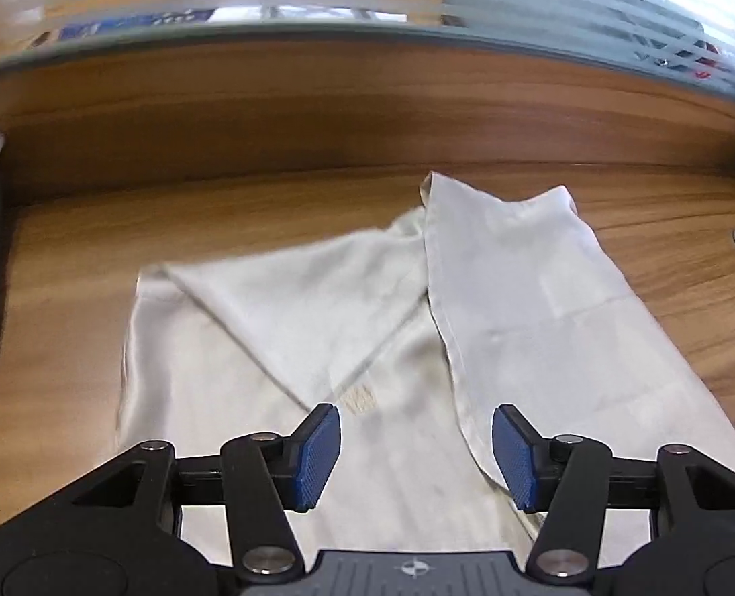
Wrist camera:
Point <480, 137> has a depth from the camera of 47.9cm.
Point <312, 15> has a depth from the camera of 34.2cm.
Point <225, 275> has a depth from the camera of 35.1cm.
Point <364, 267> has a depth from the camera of 37.5cm.
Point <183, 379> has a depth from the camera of 30.8cm.
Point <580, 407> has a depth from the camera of 34.3cm.
